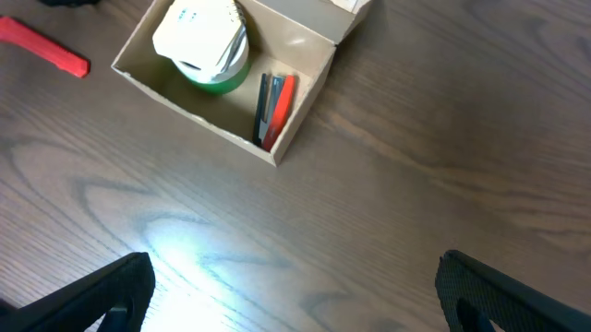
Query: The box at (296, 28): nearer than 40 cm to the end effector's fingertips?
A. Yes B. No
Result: A. Yes
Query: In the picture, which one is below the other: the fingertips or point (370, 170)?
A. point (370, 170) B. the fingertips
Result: B. the fingertips
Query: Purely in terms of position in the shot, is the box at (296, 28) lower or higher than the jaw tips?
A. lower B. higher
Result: B. higher
